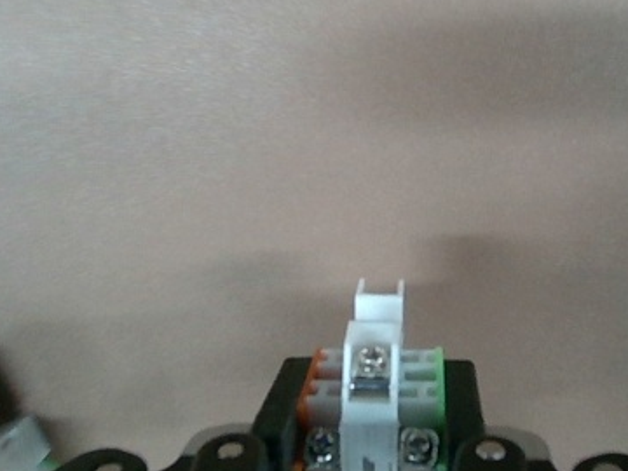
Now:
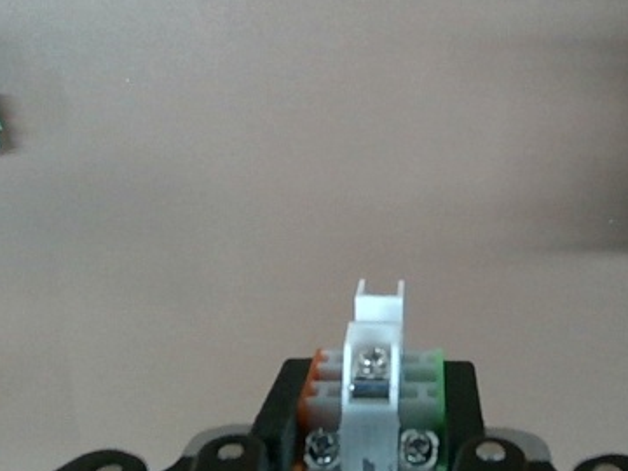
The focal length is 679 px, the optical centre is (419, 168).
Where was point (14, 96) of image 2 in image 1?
[84, 421]
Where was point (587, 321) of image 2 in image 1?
out of view
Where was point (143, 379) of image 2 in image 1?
out of view
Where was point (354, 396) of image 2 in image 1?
moved
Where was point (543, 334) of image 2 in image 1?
out of view
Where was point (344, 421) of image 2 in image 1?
moved
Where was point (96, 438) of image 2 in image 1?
out of view
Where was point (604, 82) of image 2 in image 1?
out of view
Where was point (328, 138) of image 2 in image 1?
out of view
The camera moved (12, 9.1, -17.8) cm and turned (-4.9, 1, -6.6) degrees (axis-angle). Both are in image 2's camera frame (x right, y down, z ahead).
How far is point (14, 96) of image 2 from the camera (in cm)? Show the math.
Match in image 1: (84, 421)
Lens distortion: small
Without the rotation = (84, 421) rotated by (4.9, -1, 6.6) degrees = (55, 319)
Disparity in y = 319 - 96 = 223 px
Pixels from centre = 319 - 168 = 151 px
Depth = (focal length * move down - pixels from centre * move ahead) / disparity = (679 * 9.1 - 151 * (-17.8)) / 223 = (6178.9 - (-2687.8)) / 223 = 8866.7 / 223 = 39.8 cm
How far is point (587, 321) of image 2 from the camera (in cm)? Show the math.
Match in image 1: out of view, so can't triangulate
Estimated depth ≈ 43.5 cm
